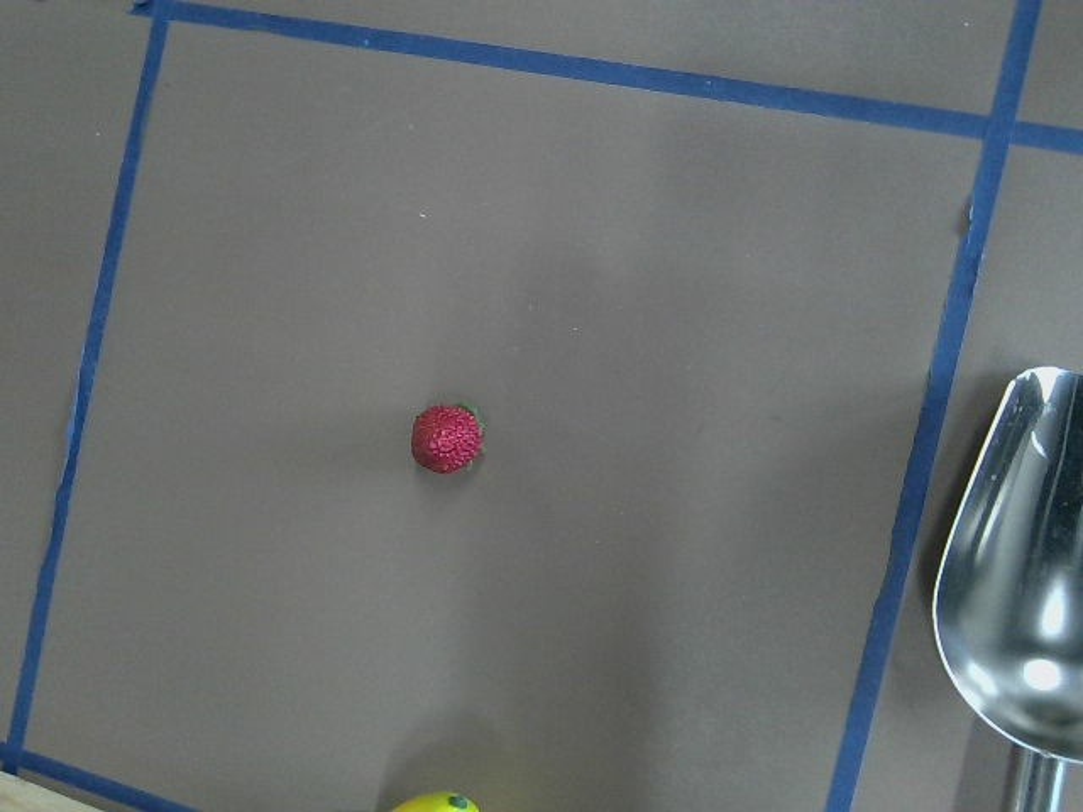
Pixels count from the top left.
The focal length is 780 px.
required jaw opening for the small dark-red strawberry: 3 cm
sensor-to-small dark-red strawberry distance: 34 cm
